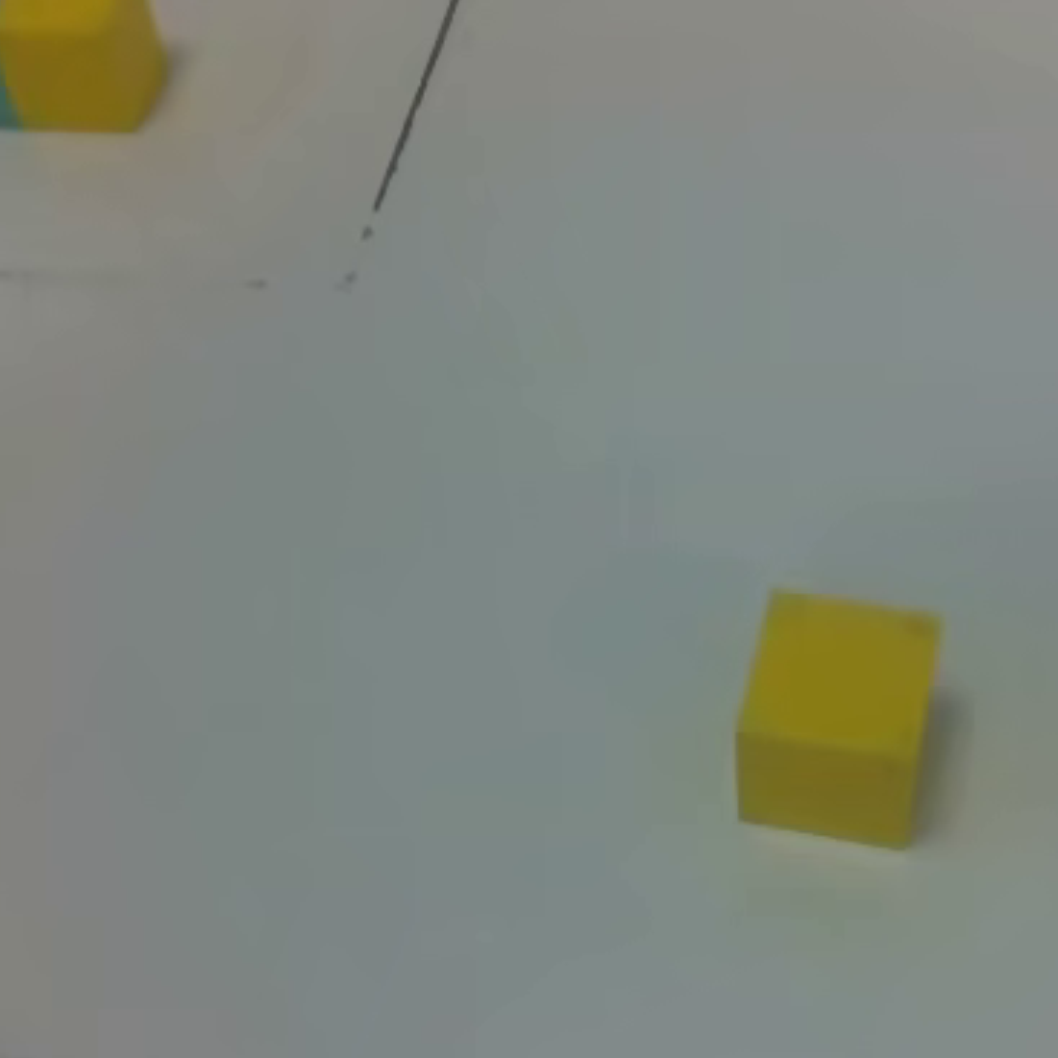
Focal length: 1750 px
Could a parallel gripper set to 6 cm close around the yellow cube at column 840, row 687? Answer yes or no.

Yes.

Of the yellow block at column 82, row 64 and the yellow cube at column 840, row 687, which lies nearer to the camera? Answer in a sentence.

In this photo, of the yellow block at column 82, row 64 and the yellow cube at column 840, row 687, the one closer to the camera is the yellow cube.

